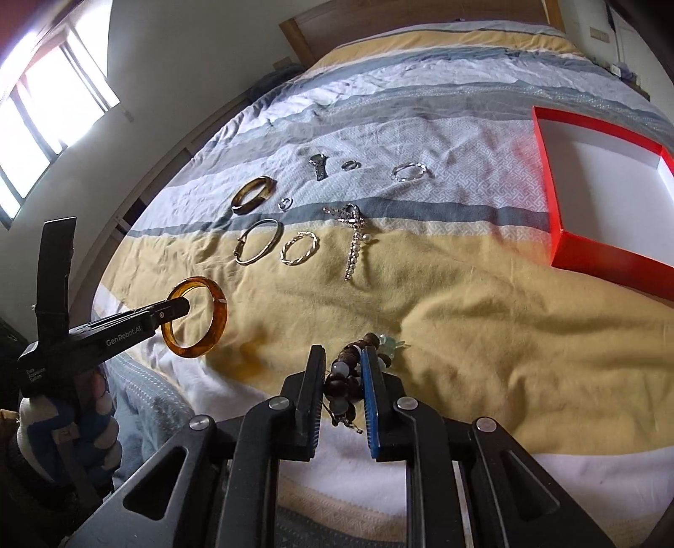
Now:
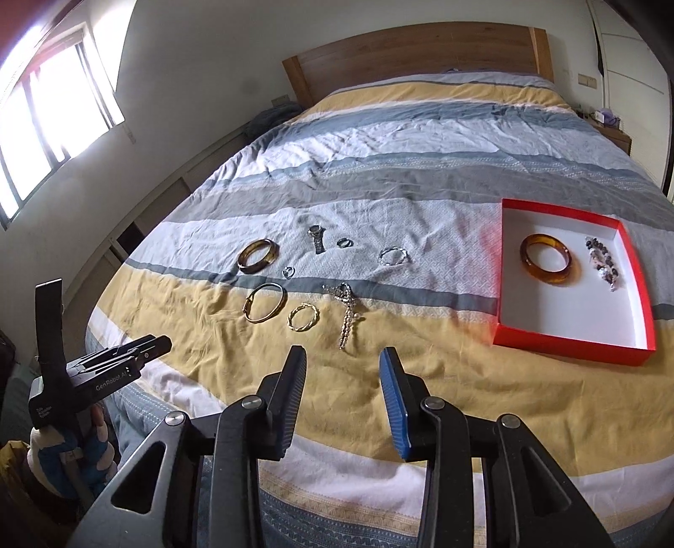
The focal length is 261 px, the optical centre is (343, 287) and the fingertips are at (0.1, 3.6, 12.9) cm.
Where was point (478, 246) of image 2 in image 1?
[513, 157]
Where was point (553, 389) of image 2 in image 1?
[633, 332]
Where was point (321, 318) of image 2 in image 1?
[321, 246]
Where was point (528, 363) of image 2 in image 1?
[603, 293]
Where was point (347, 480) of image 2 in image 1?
[355, 469]
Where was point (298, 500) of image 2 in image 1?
[285, 496]
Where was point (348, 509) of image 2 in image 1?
[351, 515]
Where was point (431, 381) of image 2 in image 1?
[473, 321]
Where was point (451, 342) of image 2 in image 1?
[497, 265]
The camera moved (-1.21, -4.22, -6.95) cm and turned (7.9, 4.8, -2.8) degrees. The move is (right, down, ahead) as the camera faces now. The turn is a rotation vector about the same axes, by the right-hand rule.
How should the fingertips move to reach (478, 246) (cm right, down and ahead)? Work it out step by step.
Same point in image 1: (513, 157)
Lens distortion: too large to triangulate
Depth by eye ≈ 30.1 cm
Right of the camera ≈ 17.5 cm
Down from the camera ≈ -5.2 cm
From the fingertips = (right, down, depth) - fingertips = (17.5, -5.2, 30.1) - (0.1, 3.6, 12.9) = (17.4, -8.8, 17.2) cm
Between the fingers? no
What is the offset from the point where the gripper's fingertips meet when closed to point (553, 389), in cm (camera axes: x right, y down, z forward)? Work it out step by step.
Same point in image 1: (633, 332)
Lens distortion: too large to triangulate
Depth by eye ≈ 16.1 cm
Right of the camera ≈ 18.7 cm
Down from the camera ≈ 9.1 cm
From the fingertips = (right, down, depth) - fingertips = (18.7, 9.1, 16.1) - (0.1, 3.6, 12.9) = (18.6, 5.5, 3.2) cm
Between the fingers? no
